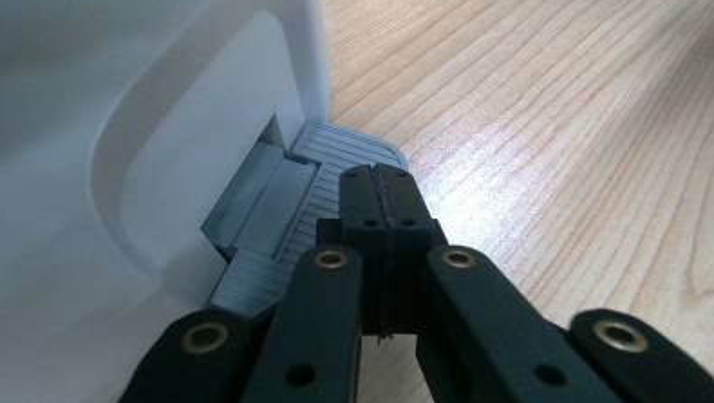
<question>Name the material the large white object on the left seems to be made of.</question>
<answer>Plastic</answer>
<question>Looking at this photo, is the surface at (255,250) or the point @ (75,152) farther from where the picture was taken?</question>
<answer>The surface at (255,250)</answer>
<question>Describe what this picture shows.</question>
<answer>A black gripper is in front of a ridged grey piece at the base of a smooth white object, on a light surface with wood grain.</answer>
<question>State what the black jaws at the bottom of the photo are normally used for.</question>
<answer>Gripping and holding objects</answer>
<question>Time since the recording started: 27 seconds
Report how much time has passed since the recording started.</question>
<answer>27 seconds</answer>
